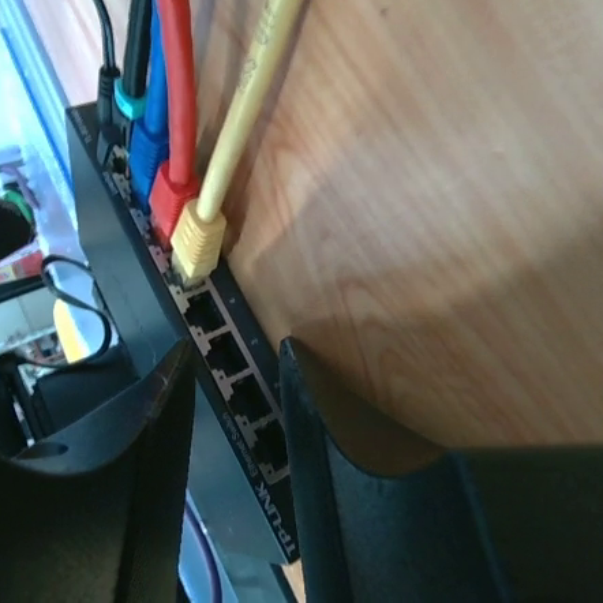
what sideways move puts the gripper in line with the red plug seen at [171, 199] in cm?
Answer: 1.8 left
Q: lateral offset of the yellow plug seen at [198, 240] from the end effector's fingertips. In cm, please.
Answer: 1.1 left
Quick check: fingertips to the yellow plug seen at [198, 240], along the approach axis, how far in cm? Leave out the unit.
Answer: 1.4
